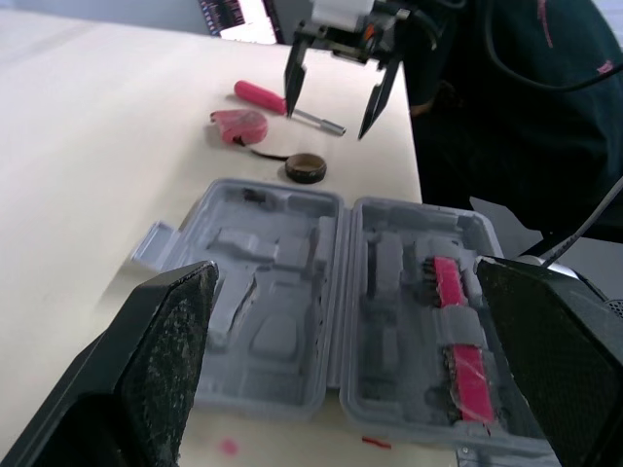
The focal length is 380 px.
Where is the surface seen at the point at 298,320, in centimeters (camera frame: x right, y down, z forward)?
(-1.0, 5.6, 24.3)

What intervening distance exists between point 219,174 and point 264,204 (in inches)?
2.84

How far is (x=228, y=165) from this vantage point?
1.278 feet

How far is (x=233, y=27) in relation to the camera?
3.127 ft

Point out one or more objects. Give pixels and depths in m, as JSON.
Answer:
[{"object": "pink tape measure", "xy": [235, 127], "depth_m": 0.424}]

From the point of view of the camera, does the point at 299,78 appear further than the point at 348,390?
Yes

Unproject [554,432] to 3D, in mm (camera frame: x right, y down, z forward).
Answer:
(45, 38, 71)

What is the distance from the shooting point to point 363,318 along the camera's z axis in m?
0.247

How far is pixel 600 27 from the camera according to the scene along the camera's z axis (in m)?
0.731

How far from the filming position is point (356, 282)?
10.34 inches

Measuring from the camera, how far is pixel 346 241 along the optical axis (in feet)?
0.958

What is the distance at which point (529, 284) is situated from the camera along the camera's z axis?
0.257 ft

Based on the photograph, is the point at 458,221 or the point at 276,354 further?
the point at 458,221

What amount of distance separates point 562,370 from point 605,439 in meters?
0.012

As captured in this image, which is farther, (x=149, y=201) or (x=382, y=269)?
(x=149, y=201)

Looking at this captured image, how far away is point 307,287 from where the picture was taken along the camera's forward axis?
263 mm

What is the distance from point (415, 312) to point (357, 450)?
9.4 cm

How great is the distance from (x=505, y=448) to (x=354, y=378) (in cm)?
7.9
